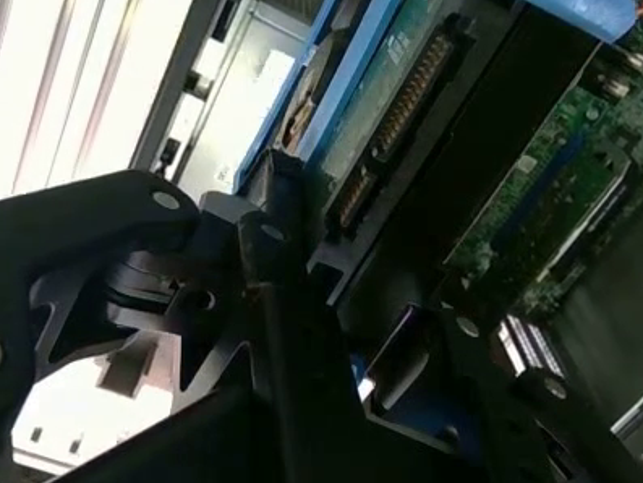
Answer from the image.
(1) What's the depth to the surface at (x=187, y=221)? [meters] Reply in plain English.
Solution: Its depth is about 0.108 m.
(2) What's the depth to the surface at (x=611, y=418)? [meters] Reply in plain English.
Solution: Its depth is about 0.417 m.
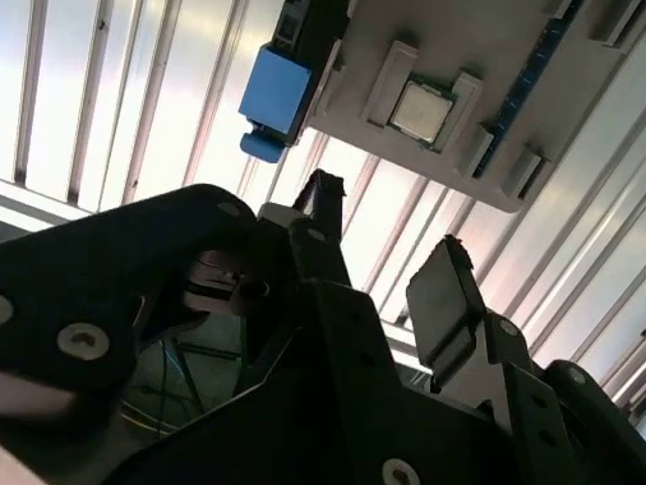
(3) What's the depth to the surface at (x=529, y=184)? [meters] Reply in plain English.
Solution: Its depth is about 0.339 m.
(4) What's the depth to the surface at (x=240, y=438)? [meters] Reply in plain English.
Solution: Its depth is about 0.068 m.
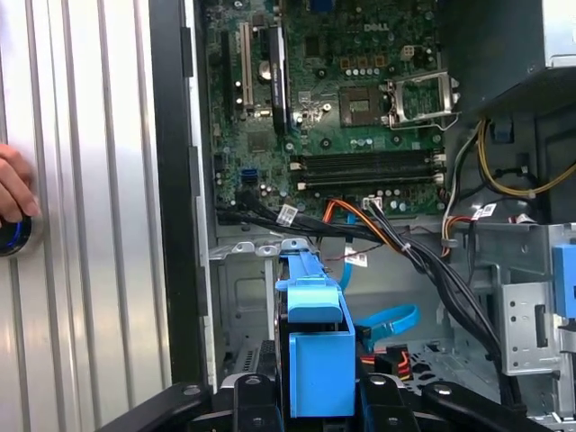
(5) What's the depth to the surface at (x=41, y=154)? [meters] Reply in plain English.
Solution: Its depth is about 0.397 m.
(6) What's the depth to the surface at (x=423, y=358)? [meters] Reply in plain English.
Solution: Its depth is about 0.368 m.
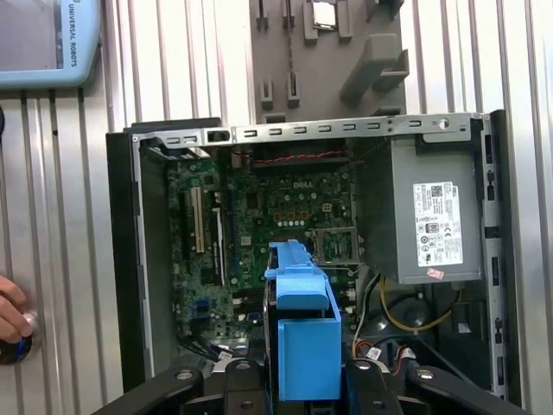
(7) What's the depth to the surface at (x=136, y=372)? [meters] Reply in plain English.
Solution: Its depth is about 0.303 m.
(8) What's the depth to the surface at (x=244, y=245)? [meters] Reply in plain English.
Solution: Its depth is about 0.461 m.
